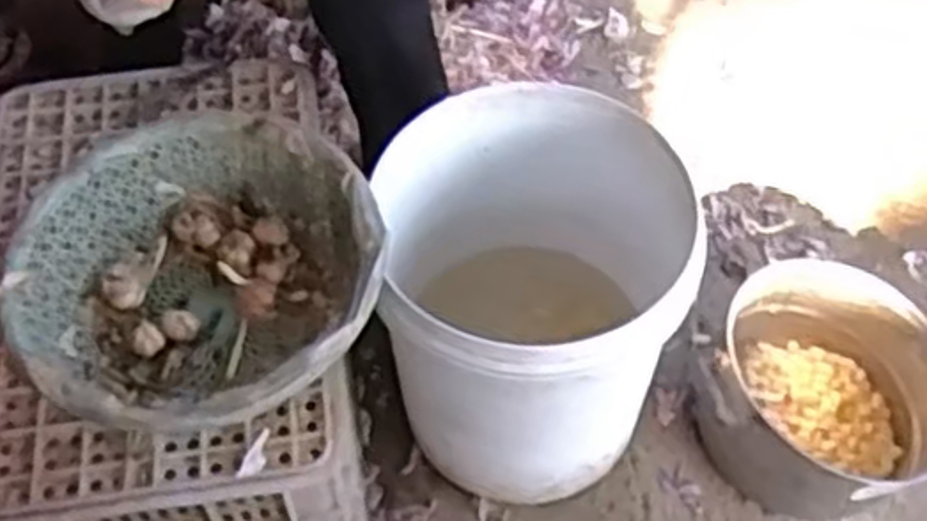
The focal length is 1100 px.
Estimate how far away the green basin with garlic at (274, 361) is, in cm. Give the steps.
Edge pixels: (0, 288), (381, 285)
Real size ≈ 37.5 cm
Apparent size = √((381 − 0)² + (288 − 285)²) = 381 px
Depth = focal length × real size ÷ apparent size = 1100 × 37.5 ÷ 381 = 108.3 cm
